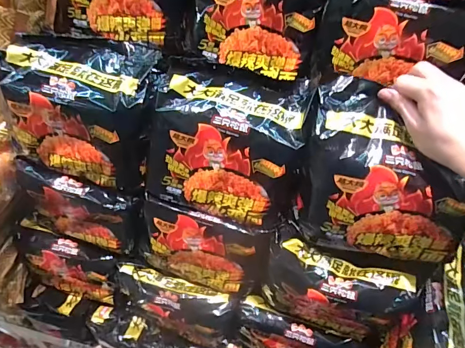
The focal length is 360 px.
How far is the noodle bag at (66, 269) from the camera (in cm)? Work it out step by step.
Edge pixels: (16, 244), (115, 273)
Physical size ≈ 18.4 cm
Size in pixels = √((115 - 16)² + (273 - 244)²) = 103 px
Distance from the camera = focal length · physical size / size in pixels = 360 · 18.4 / 103 = 64.3 cm
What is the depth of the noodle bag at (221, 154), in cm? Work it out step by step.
Edge pixels: (149, 145), (304, 145)
Physical size ≈ 21.3 cm
Size in pixels = 304 - 149 = 155 px
Distance from the camera = focal length · physical size / size in pixels = 360 · 21.3 / 155 = 49.5 cm
